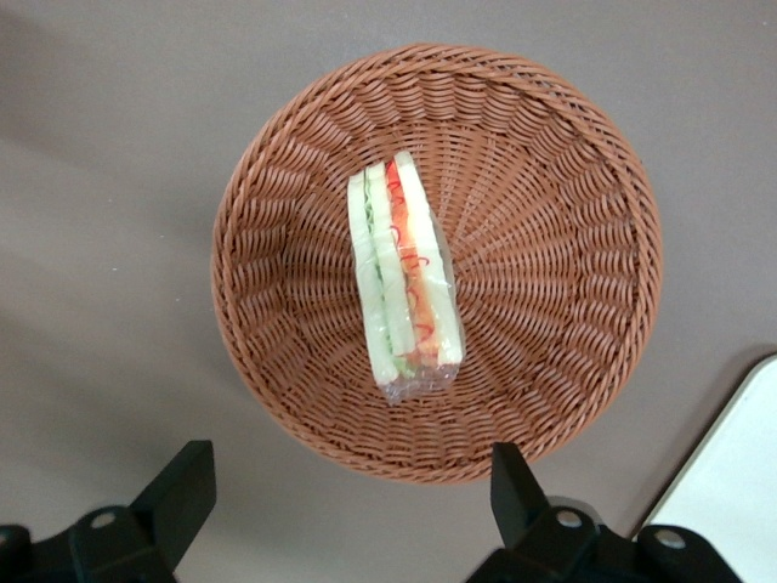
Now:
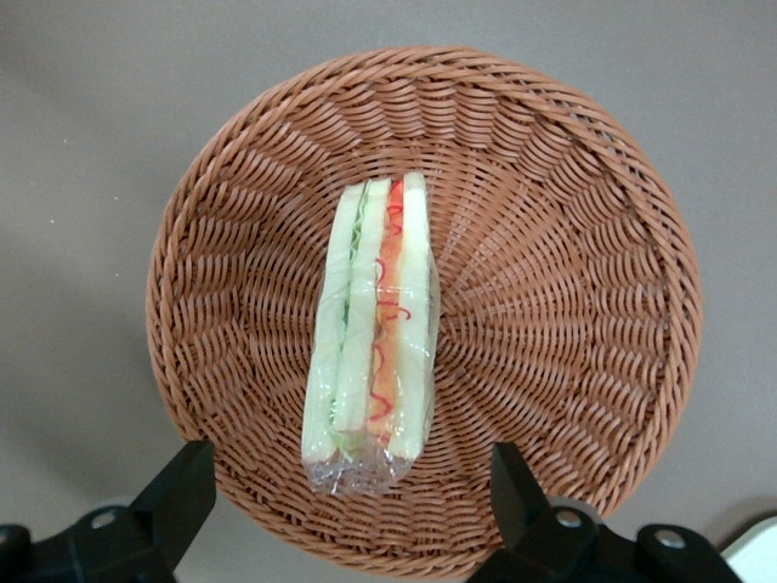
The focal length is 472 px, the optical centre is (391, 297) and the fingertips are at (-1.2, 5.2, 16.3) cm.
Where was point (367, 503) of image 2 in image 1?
[429, 431]
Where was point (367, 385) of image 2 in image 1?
[410, 319]
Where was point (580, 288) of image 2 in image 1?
[558, 211]
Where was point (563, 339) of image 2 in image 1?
[554, 255]
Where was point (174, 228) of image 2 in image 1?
[224, 245]
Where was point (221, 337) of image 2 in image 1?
[278, 326]
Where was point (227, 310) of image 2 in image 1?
[277, 303]
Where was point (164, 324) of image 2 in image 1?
[234, 323]
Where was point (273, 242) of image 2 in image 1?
[300, 238]
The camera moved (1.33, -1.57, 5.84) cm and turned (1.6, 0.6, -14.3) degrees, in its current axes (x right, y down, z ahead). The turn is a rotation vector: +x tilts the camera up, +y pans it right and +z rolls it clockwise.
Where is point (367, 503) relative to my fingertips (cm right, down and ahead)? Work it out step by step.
In image 1: (429, 431)
Lens distortion: small
Corrected for the turn = (429, 431) rotated by (-1.6, -0.6, 14.3) degrees = (388, 450)
Disparity in y = 450 − 503 = -53 px
Pixels from centre = 450 − 297 = 153 px
Depth = (focal length × move down − pixels from centre × move ahead) ÷ disparity = (472 × (-1.57) − 153 × 5.84) ÷ (-53) = (-741.04 − 893.52) ÷ (-53) = -1634.56 ÷ (-53) = 30.8 cm
Right of the camera = (x − centre x) × depth ÷ focal length = (367 − 391) × 30.8 ÷ 472 = -1.6 cm
Down from the camera = (y − centre y) × depth ÷ focal length = (503 − 297) × 30.8 ÷ 472 = 13.4 cm
Offset = (right, down, depth) − fingertips = (-1.6, 13.4, 30.8) − (-1.2, 5.2, 16.3) = (-0.4, 8.2, 14.5) cm
If I closed now, would that point be between the fingertips? no
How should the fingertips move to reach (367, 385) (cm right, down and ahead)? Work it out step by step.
In image 1: (410, 319)
Lens distortion: small
Corrected for the turn = (410, 319) rotated by (-1.6, -0.6, 14.3) degrees = (397, 335)
Disparity in y = 335 − 385 = -50 px
Pixels from centre = 335 − 297 = 38 px
Depth = (focal length × move down − pixels from centre × move ahead) ÷ disparity = (472 × (-1.57) − 38 × 5.84) ÷ (-50) = (-741.04 − 221.92) ÷ (-50) = -962.96 ÷ (-50) = 19.3 cm
Right of the camera = (x − centre x) × depth ÷ focal length = (367 − 391) × 19.3 ÷ 472 = -1.0 cm
Down from the camera = (y − centre y) × depth ÷ focal length = (385 − 297) × 19.3 ÷ 472 = 3.6 cm
Offset = (right, down, depth) − fingertips = (-1.0, 3.6, 19.3) − (-1.2, 5.2, 16.3) = (0.2, -1.6, 3.0) cm
If I closed now, would that point be between the fingertips? no
